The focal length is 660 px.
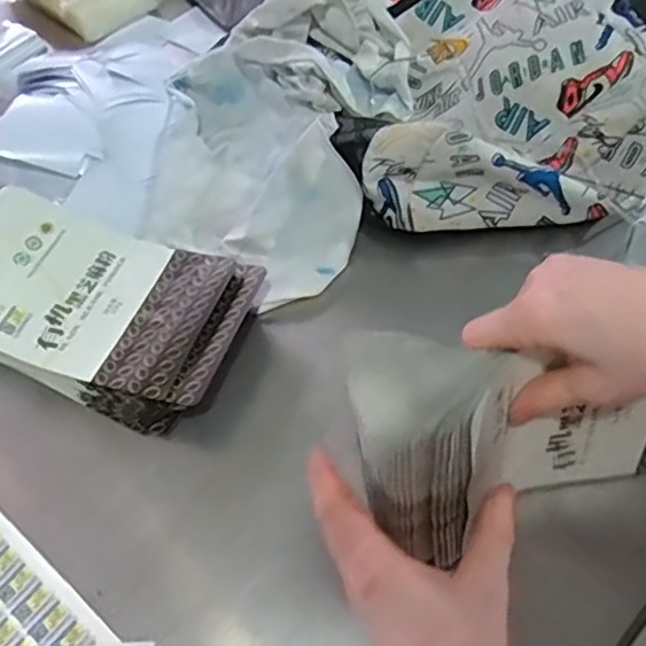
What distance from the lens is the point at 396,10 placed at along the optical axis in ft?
2.323

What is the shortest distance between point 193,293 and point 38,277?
13.4 centimetres

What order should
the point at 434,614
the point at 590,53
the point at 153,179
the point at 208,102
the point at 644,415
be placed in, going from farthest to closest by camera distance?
the point at 208,102, the point at 153,179, the point at 590,53, the point at 644,415, the point at 434,614

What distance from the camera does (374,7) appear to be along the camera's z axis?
68.9 centimetres

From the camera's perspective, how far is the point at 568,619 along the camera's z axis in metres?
0.473

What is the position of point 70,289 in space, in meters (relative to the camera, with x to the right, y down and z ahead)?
(-0.212, -0.029, 0.569)

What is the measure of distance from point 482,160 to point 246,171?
0.265 meters

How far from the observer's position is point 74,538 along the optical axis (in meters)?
0.488

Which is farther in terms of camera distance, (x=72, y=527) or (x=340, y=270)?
(x=340, y=270)

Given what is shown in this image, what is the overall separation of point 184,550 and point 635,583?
0.329 m

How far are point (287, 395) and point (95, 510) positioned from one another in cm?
16.7

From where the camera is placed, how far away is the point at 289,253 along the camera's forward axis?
23.78 inches

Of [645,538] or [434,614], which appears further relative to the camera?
[645,538]

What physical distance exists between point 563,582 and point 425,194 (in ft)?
1.082

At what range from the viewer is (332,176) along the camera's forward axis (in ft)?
1.962

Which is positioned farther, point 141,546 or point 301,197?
point 301,197

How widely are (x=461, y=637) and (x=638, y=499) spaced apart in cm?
21.7

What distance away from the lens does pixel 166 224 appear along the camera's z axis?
655 millimetres

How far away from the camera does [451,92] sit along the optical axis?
64.7 cm

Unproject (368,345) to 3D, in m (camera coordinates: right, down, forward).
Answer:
(0.027, 0.013, 0.387)

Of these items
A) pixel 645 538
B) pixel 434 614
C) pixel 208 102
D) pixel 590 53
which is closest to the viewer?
pixel 434 614

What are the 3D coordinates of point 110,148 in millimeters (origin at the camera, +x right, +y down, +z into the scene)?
(-221, -183, 697)

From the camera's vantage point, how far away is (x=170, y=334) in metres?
0.527
